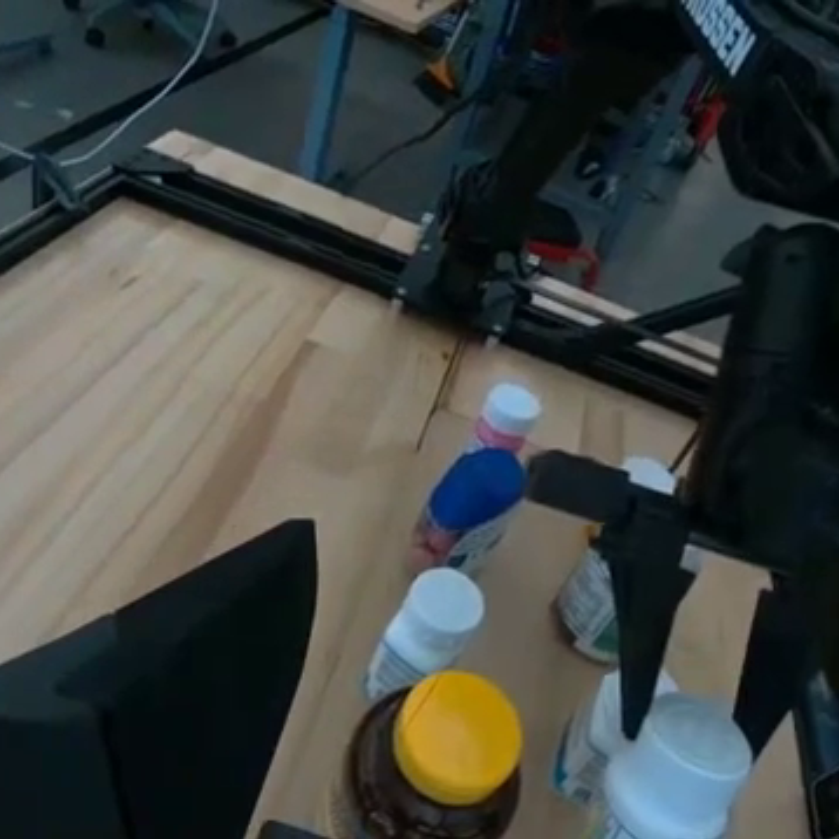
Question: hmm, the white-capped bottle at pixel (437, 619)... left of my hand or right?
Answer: Left

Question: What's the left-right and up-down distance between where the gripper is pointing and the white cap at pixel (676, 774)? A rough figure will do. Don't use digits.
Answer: Right fifty-six millimetres; down one hundred sixty-two millimetres

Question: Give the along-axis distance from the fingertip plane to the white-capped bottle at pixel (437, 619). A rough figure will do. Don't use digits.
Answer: Two hundred twenty-eight millimetres

